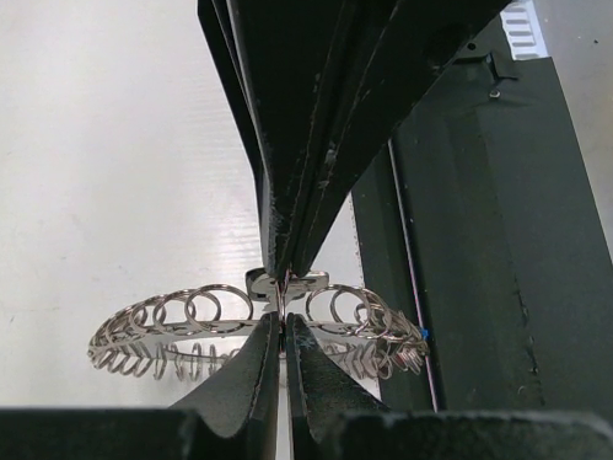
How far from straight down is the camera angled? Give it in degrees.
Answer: 21 deg.
